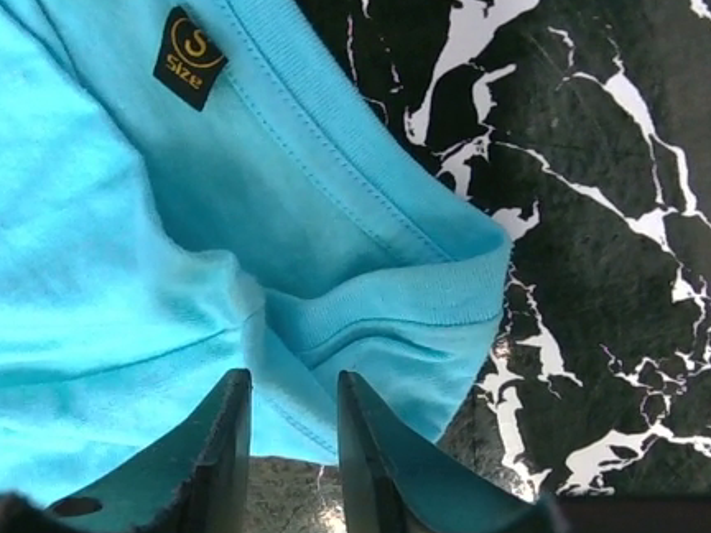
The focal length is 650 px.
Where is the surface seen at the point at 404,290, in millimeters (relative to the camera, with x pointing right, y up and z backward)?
(12, -6, -160)

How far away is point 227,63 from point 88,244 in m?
0.058

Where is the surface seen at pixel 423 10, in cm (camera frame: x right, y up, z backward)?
(1.5, 5.7, -14.8)

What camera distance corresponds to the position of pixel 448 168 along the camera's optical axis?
161 mm

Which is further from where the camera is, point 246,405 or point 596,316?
point 596,316

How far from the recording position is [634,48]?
149mm

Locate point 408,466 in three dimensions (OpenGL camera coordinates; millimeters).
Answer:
(7, -28, -90)

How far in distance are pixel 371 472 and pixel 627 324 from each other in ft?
0.370

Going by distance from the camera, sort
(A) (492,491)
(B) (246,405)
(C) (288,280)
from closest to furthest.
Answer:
1. (A) (492,491)
2. (B) (246,405)
3. (C) (288,280)

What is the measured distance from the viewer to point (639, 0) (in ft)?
0.475

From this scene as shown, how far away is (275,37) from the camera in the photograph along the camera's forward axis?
14.7 centimetres

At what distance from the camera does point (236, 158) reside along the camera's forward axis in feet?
0.525

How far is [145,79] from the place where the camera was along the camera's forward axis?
15.2 centimetres

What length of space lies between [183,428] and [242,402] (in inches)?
0.84

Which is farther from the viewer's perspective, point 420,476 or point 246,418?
point 246,418

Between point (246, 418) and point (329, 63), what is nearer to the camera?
point (246, 418)

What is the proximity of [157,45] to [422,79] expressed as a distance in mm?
62

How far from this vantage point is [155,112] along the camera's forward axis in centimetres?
15.5

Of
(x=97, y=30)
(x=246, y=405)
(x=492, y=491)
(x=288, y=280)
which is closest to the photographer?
(x=492, y=491)

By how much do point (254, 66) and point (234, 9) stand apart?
1.3 centimetres

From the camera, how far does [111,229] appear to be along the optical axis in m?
0.161

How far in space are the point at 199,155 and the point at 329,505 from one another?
12.1 cm

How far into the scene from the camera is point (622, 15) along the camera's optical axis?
0.146 metres
